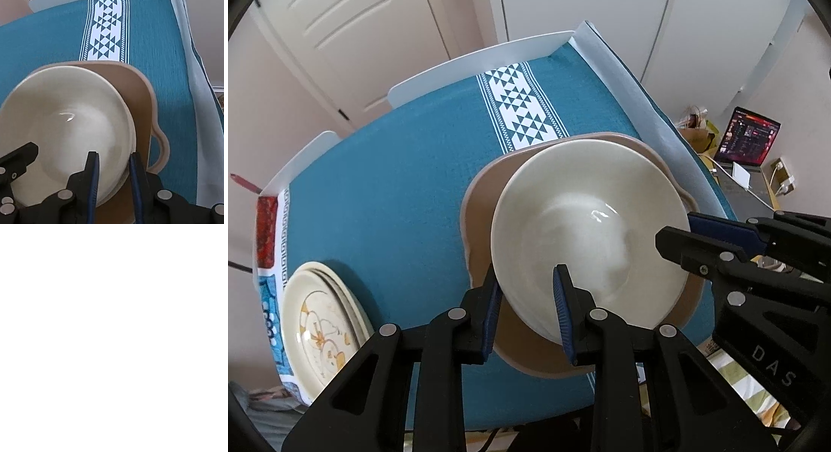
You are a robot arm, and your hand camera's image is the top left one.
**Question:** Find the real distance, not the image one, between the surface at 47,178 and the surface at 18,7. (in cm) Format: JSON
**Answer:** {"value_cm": 149.1}

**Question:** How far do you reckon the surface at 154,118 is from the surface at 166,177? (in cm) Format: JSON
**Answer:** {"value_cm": 7.3}

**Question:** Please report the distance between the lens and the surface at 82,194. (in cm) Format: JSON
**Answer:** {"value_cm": 7.8}

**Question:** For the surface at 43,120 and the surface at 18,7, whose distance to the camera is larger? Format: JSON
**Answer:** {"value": "surface at 18,7"}

